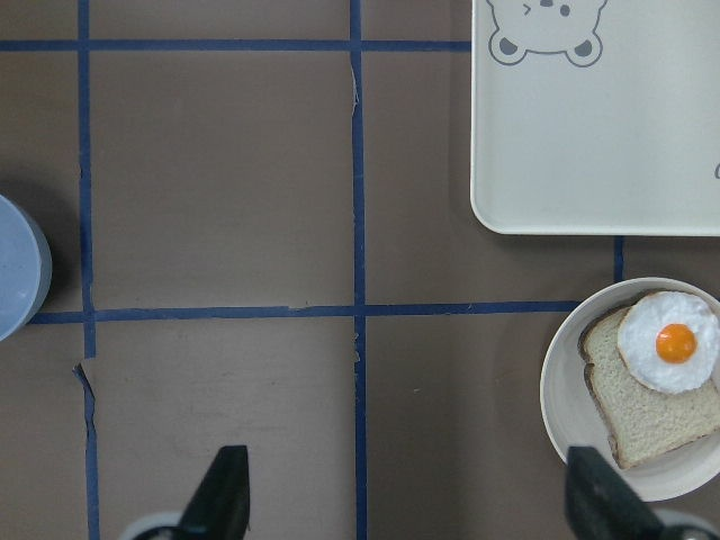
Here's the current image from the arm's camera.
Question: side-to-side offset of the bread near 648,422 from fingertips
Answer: Right: 24.1 cm.

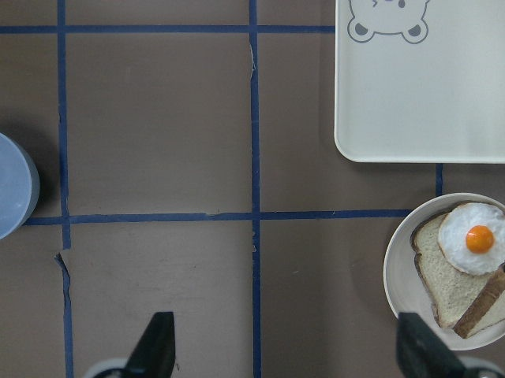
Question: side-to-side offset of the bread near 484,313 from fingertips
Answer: Right: 26.9 cm.

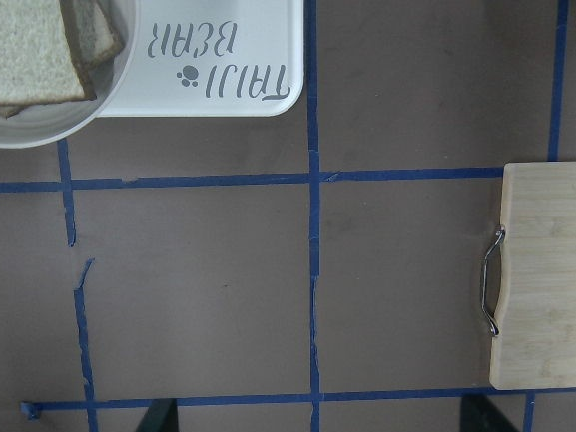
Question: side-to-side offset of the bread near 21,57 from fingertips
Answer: Left: 18.7 cm.

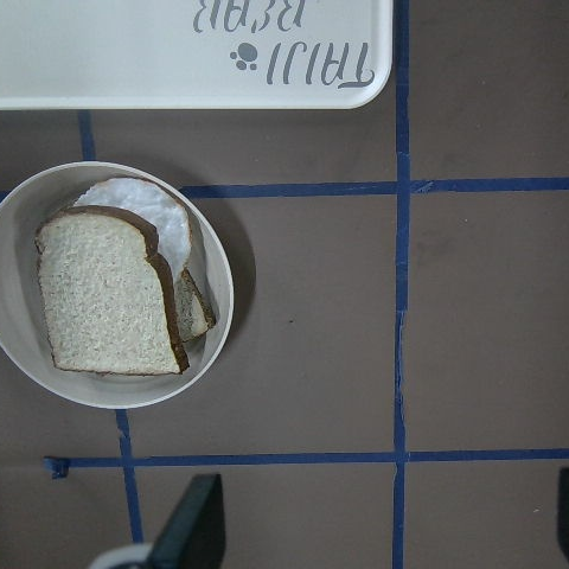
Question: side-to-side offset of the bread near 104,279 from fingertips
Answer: Left: 19.4 cm.

